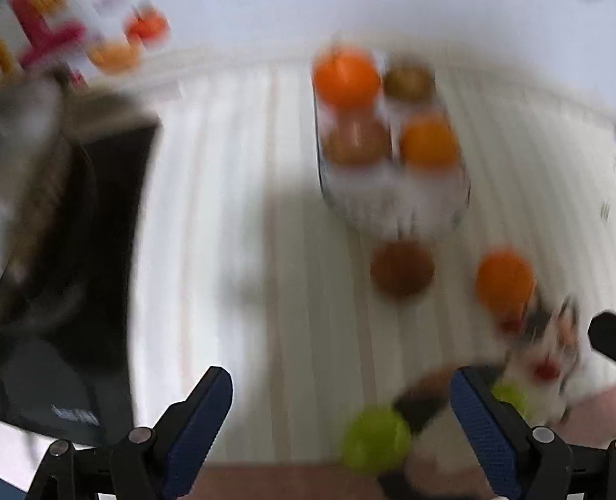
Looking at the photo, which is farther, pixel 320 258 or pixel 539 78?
pixel 539 78

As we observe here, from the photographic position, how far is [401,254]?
245 millimetres

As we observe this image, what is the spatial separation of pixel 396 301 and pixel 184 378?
207 millimetres

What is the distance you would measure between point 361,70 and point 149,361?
35.1cm

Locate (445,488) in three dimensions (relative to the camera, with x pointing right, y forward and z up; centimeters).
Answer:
(12.6, 21.2, -22.2)

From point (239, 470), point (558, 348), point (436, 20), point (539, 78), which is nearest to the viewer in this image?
point (239, 470)

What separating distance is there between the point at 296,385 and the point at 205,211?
7.58 inches

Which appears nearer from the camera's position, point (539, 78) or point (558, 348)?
point (558, 348)

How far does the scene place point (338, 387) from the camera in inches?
9.97

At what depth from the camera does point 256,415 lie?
0.245m

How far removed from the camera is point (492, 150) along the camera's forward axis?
34.3 cm

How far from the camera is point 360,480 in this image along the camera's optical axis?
221mm

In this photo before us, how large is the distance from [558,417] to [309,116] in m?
0.453

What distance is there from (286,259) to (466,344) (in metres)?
0.190

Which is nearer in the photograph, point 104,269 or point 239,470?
point 239,470

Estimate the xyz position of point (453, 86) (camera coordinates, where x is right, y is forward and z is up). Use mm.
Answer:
(205, 384, 248)

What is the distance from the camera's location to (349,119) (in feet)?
0.894

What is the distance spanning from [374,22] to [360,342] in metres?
0.382

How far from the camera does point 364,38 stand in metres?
0.349

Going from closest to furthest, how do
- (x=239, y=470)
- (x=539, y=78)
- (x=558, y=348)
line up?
(x=239, y=470), (x=558, y=348), (x=539, y=78)

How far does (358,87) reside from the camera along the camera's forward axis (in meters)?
0.290

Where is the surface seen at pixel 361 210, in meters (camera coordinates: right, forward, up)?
(0.050, 0.296, 0.038)

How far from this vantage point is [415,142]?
11.17 inches
